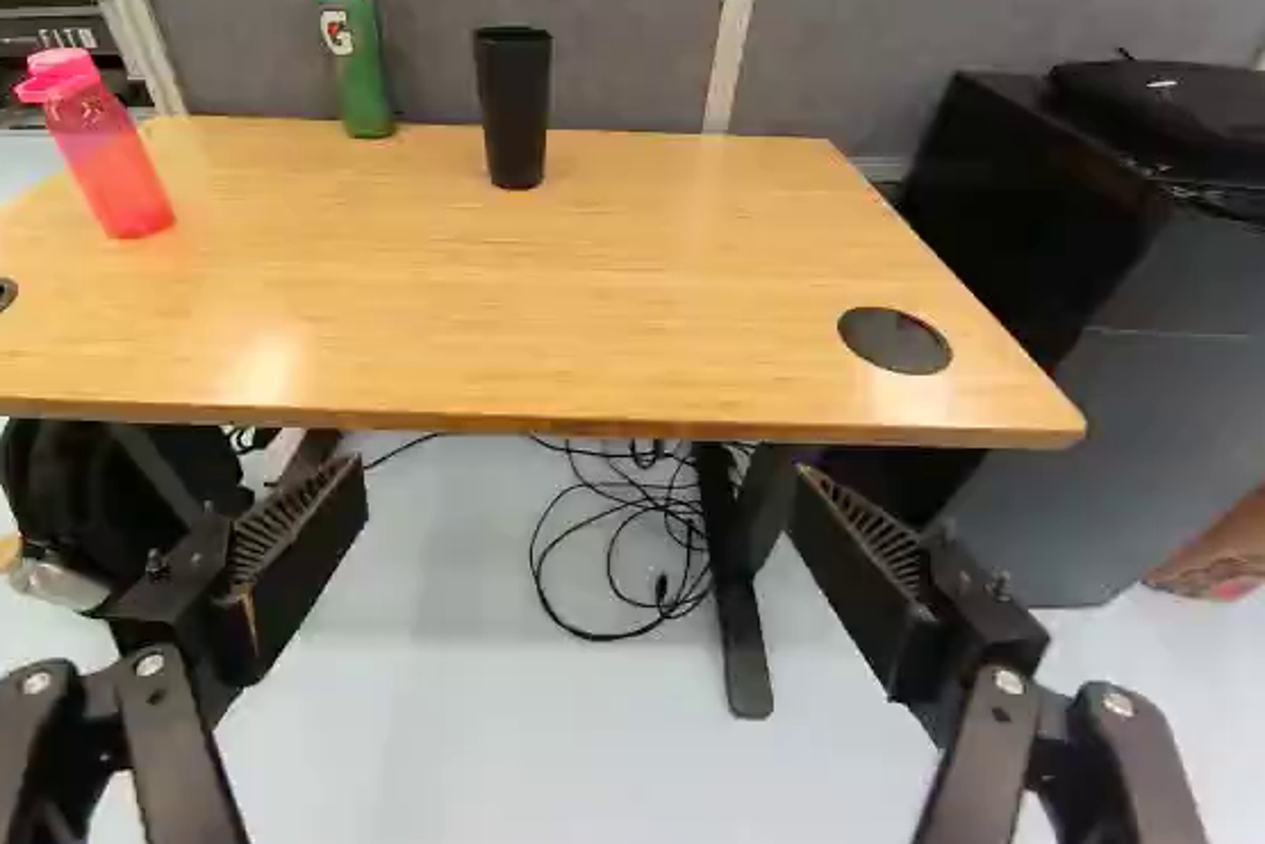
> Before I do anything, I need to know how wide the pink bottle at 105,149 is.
0.072 meters.
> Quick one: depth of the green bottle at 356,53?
0.718 meters.
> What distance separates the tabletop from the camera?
0.510 meters.
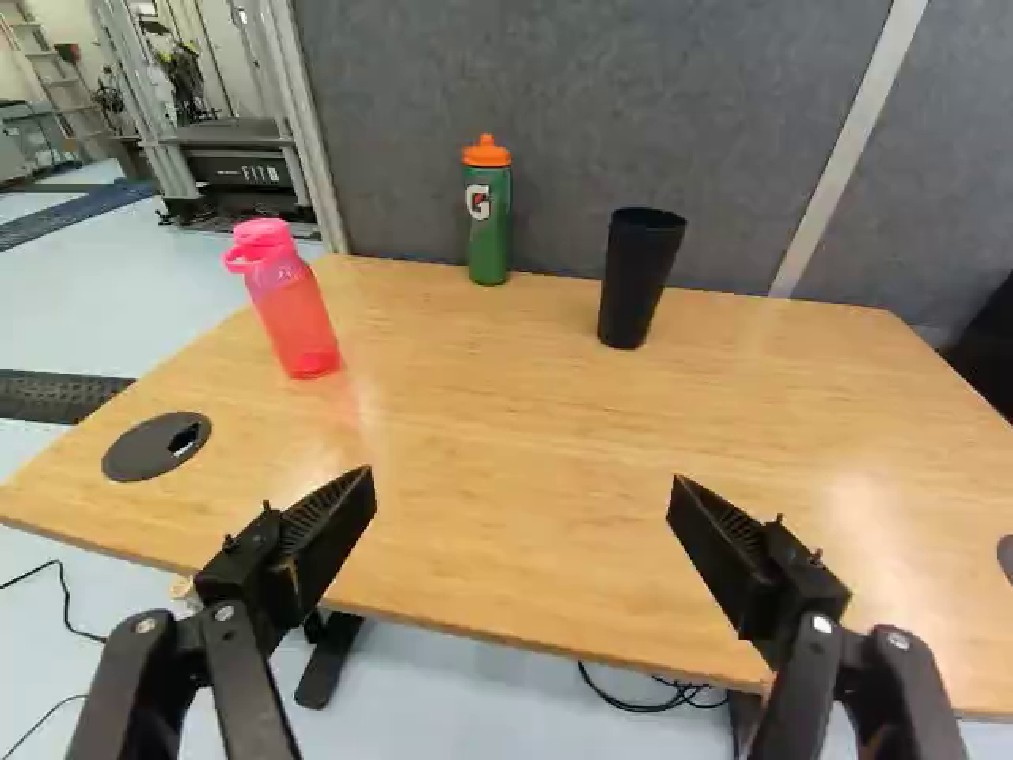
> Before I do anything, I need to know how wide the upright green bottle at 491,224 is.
0.070 meters.
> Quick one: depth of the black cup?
0.460 meters.
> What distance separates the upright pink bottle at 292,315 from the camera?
0.403 meters.
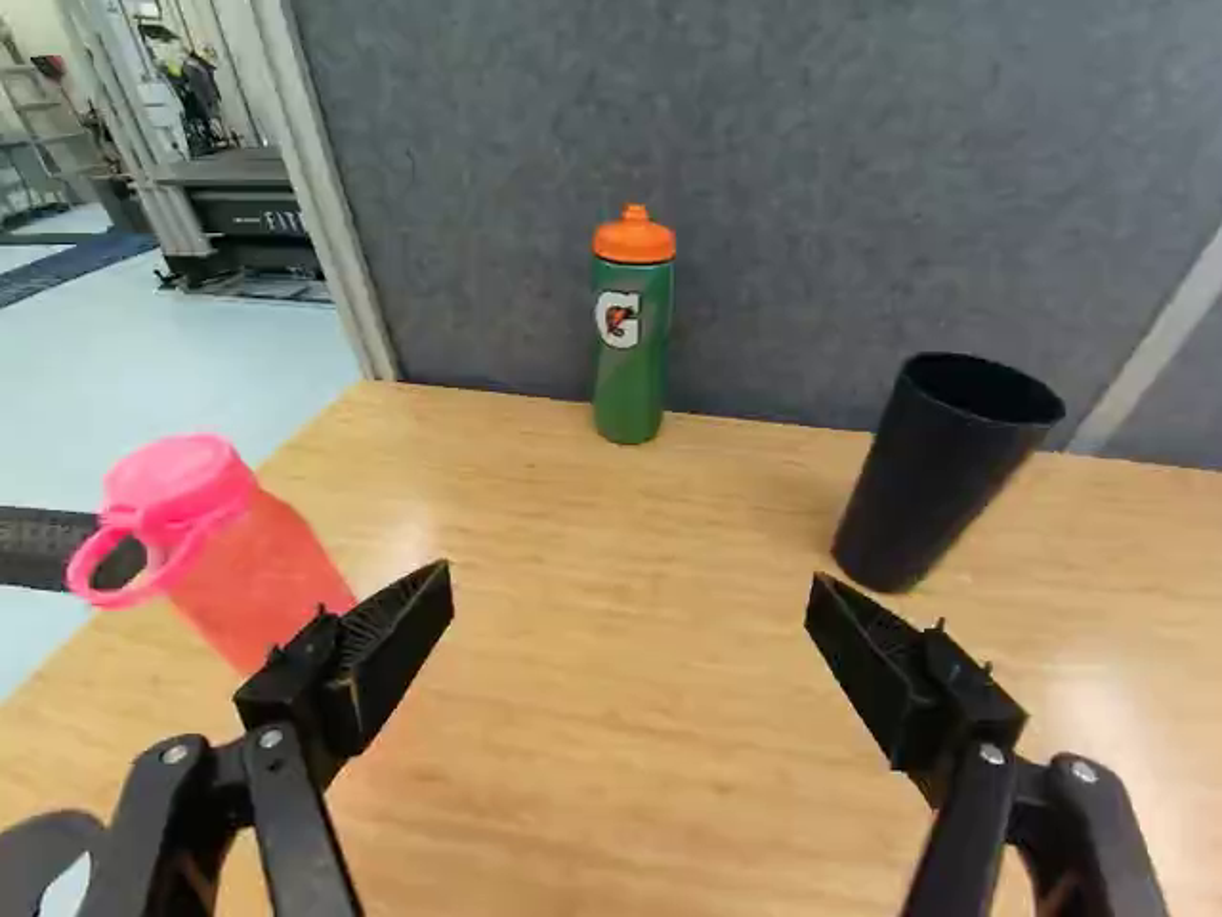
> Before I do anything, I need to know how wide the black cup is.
0.086 meters.
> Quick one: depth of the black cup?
0.277 meters.
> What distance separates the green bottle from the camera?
0.416 meters.
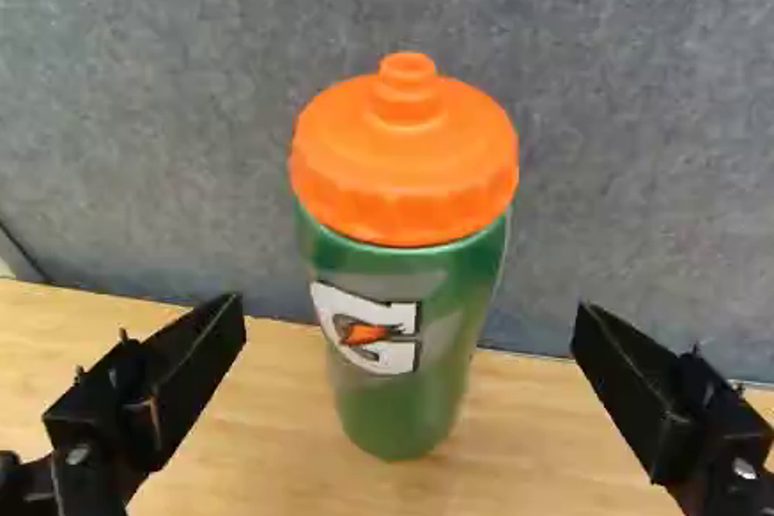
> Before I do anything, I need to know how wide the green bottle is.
0.062 meters.
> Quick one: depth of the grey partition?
0.167 meters.
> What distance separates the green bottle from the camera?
0.171 meters.
